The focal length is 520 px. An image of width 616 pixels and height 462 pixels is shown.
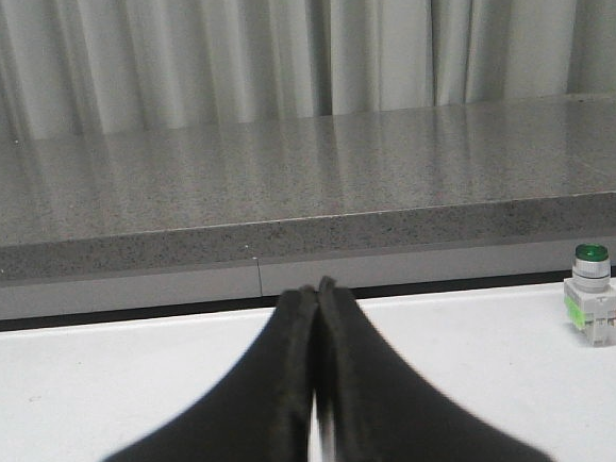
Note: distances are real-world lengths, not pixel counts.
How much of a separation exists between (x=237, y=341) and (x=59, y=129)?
0.859m

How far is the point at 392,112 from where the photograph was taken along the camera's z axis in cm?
109.4

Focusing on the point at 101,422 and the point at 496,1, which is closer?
the point at 101,422

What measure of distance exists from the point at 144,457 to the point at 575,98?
117.2 centimetres

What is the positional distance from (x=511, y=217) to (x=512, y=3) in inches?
29.69

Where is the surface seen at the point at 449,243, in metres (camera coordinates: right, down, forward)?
(0.143, 0.012, 0.529)

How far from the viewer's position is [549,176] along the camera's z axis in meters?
0.571

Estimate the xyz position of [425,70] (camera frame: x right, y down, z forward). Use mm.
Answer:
(246, -337, 1081)

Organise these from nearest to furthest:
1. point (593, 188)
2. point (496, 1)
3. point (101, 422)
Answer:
point (101, 422)
point (593, 188)
point (496, 1)

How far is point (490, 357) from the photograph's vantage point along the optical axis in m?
0.445

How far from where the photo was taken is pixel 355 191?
58.8cm

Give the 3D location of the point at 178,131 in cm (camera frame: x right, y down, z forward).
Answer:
(-27.4, -21.0, 109.7)

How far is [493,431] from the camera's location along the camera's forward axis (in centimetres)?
6.7

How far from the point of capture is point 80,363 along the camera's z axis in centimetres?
49.4

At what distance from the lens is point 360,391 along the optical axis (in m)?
0.077

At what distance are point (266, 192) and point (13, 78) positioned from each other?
0.797 metres

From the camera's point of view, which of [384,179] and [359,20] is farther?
[359,20]

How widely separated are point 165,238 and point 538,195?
1.223 feet

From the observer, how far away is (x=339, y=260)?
1.782 ft

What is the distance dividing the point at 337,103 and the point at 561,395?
0.832 m

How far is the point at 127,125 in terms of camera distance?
3.748 ft

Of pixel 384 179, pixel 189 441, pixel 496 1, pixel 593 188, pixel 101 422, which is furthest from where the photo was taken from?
pixel 496 1

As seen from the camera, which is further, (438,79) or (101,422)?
(438,79)
